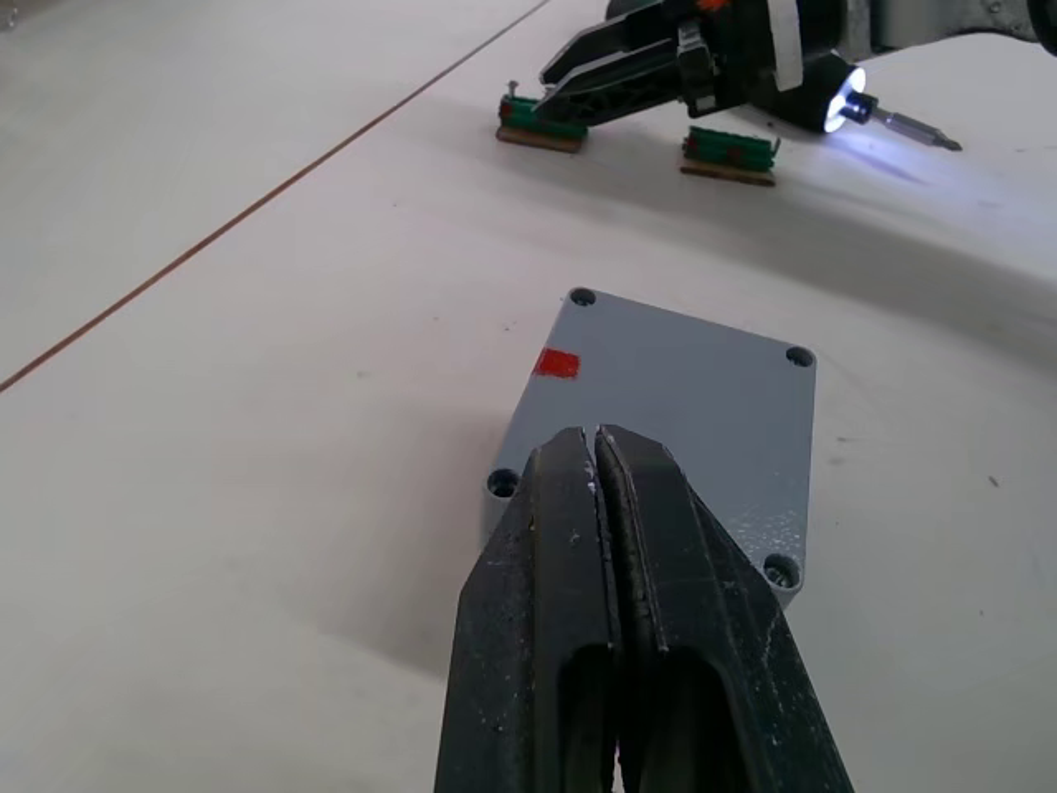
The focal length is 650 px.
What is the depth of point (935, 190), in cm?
34.5
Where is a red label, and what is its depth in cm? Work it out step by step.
Pixel: (555, 364)
Edge pixels: (538, 361), (579, 365)
Span in pixels = sqrt((579 - 538)^2 + (365 - 361)^2) = 41 px
Real span ≈ 1.1 cm
Distance = focal length * real span / span in pixels = 650 * 1.1 / 41 = 17.4 cm
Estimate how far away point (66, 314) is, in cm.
23.7
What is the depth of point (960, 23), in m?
0.259
